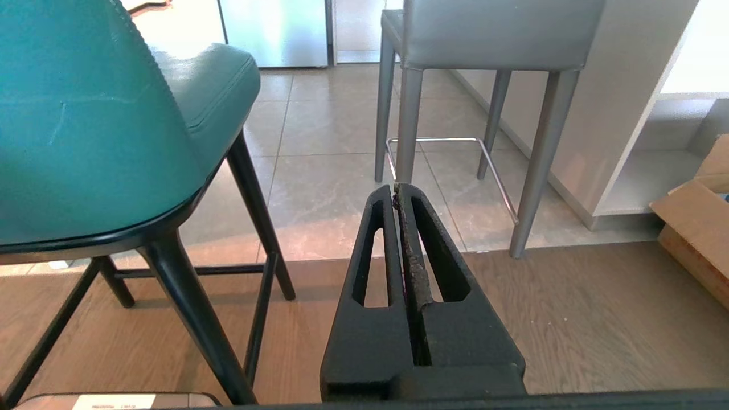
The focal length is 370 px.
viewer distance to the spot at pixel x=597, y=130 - 102 centimeters
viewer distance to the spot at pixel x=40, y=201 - 25 centimeters
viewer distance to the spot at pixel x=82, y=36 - 21 centimeters
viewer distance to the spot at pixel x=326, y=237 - 112 centimeters
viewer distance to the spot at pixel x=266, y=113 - 184 centimeters
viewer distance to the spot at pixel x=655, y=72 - 82 centimeters
